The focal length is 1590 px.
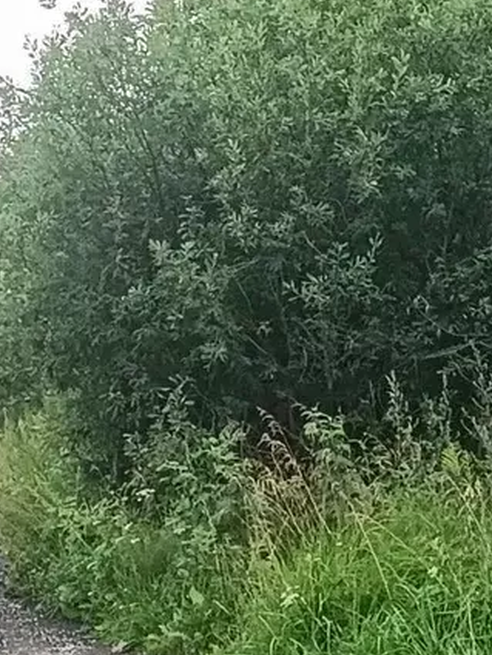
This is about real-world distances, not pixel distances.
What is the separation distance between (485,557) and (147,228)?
3.53 meters

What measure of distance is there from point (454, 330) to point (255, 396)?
1331mm

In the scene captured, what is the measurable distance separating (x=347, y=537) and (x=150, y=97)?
3.50 metres

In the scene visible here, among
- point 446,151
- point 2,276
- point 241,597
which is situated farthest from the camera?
point 2,276

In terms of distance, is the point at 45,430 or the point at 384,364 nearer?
the point at 384,364

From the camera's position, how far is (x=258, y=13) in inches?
405

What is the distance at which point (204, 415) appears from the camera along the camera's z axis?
10.1 m

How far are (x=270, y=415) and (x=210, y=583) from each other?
54.7 inches

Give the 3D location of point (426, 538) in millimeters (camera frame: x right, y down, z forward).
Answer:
(881, 1032, 7729)

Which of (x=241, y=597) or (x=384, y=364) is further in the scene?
(x=384, y=364)

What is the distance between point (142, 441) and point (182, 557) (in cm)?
133

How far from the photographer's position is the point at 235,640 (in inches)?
323

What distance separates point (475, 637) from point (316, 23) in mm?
4544

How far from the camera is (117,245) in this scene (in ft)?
32.7

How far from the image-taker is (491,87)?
32.5 ft

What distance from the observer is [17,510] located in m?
12.9

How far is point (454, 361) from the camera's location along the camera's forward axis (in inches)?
389

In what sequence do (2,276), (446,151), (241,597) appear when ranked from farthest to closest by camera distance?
(2,276) > (446,151) > (241,597)

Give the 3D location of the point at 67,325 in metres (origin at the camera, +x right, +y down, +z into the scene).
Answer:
(-1.14, -0.01, 10.21)

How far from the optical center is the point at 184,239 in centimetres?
985

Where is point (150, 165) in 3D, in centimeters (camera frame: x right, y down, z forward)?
(-60, -102, 1002)

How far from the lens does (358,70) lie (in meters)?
9.74

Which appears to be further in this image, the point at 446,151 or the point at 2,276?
the point at 2,276
